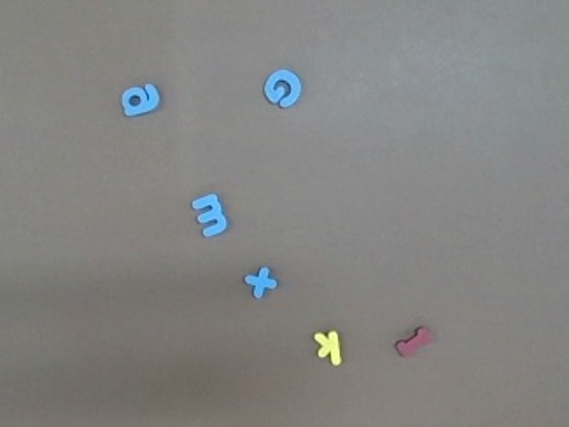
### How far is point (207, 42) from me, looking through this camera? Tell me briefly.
Depth: 62.9 cm.

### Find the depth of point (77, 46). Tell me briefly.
63.2 cm, roughly.

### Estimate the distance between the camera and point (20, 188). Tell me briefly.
Close to 64.4 cm.

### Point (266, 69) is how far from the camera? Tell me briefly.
63.0 cm or so.

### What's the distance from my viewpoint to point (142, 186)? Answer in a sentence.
I'd say 64.1 cm.

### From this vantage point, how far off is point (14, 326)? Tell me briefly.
Somewhere near 65.5 cm.

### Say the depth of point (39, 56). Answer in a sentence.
Point (39, 56) sits about 63.4 cm away.

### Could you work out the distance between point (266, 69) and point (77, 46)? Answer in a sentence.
It's about 17.4 cm.

